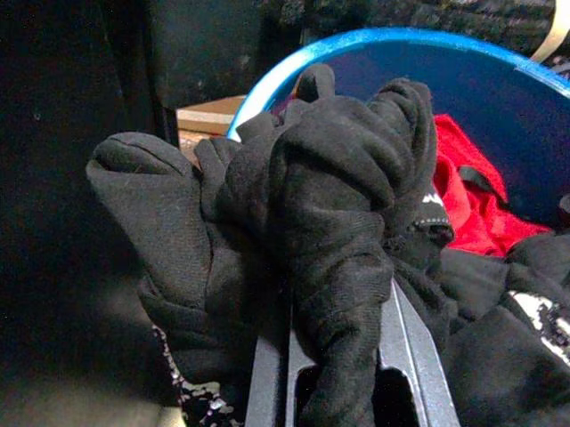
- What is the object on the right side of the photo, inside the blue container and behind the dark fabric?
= It is a piece of bright red fabric, apparently a garment.
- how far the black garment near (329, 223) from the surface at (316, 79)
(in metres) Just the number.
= 0.126
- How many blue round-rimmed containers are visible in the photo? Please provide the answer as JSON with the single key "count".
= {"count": 1}
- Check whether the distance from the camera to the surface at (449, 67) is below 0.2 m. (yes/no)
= No
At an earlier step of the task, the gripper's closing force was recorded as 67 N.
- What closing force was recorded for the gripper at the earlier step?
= The recorded closing force was 67 N.
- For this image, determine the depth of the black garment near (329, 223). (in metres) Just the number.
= 0.074
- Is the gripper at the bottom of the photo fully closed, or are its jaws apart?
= The gripper is not fully closed, as its jaws are apart with dark fabric between them.
